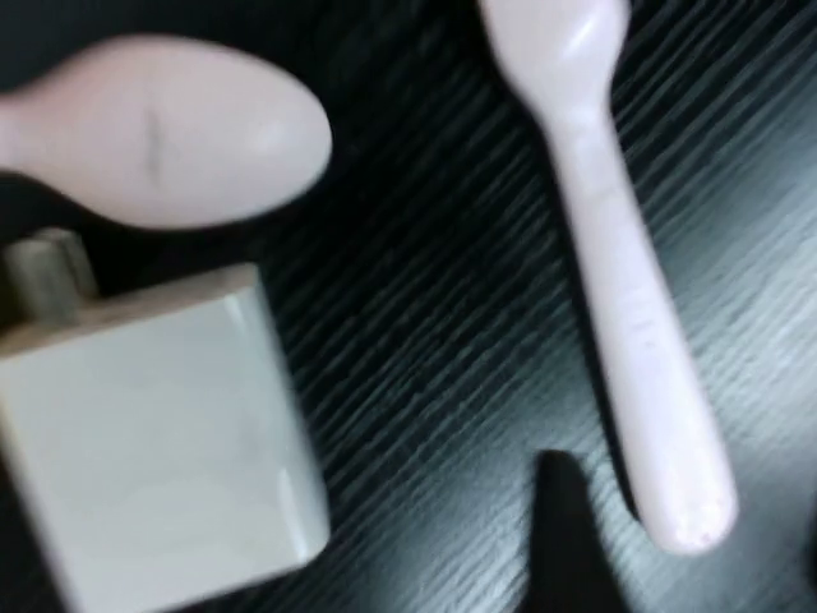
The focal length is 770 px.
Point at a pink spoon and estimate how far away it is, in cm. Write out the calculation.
Location: (180, 128)
Endpoints: (165, 37), (165, 230)
Apparent span = 230 - 37 = 193 px
Physical span ~ 3.4 cm
Depth = focal length * physical span / apparent span = 770 * 3.4 / 193 = 13.6 cm
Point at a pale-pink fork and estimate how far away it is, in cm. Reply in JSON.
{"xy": [626, 282], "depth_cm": 16.4}
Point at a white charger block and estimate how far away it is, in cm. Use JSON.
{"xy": [155, 436], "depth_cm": 13.0}
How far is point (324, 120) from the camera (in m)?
0.144
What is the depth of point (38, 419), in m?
0.128
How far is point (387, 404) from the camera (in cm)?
16.2
